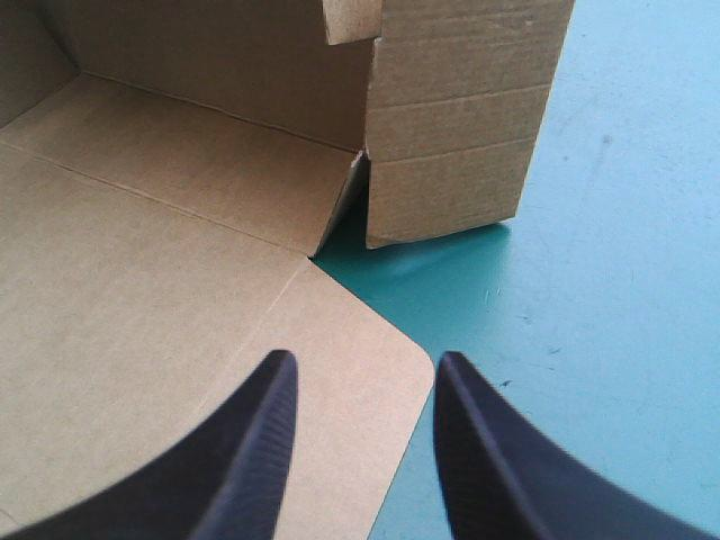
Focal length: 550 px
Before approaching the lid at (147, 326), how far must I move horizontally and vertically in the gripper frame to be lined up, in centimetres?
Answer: Move 11.6 centimetres left and 7.5 centimetres down.
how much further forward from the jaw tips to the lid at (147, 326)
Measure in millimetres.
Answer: 163 millimetres forward.
